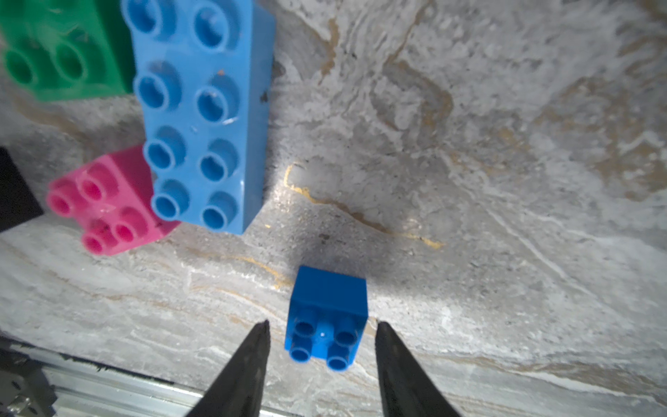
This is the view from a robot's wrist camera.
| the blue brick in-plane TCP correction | Right 0.1 centimeters; up 1.0 centimeters. |
